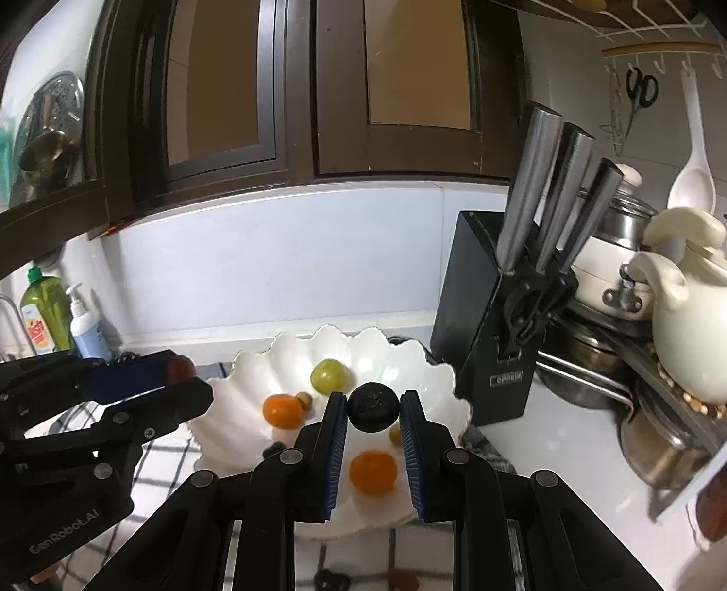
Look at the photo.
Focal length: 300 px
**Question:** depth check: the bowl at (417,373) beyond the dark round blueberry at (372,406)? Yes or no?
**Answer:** Yes.

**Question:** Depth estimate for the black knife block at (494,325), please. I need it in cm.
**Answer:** ~26.0cm.

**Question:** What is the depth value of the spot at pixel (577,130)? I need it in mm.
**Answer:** ~141mm.

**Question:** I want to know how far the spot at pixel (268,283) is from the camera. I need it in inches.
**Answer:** ~16.6in.

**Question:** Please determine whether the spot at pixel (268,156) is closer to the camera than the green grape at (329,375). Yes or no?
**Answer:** No.

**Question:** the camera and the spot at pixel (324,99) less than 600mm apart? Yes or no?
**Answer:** Yes.

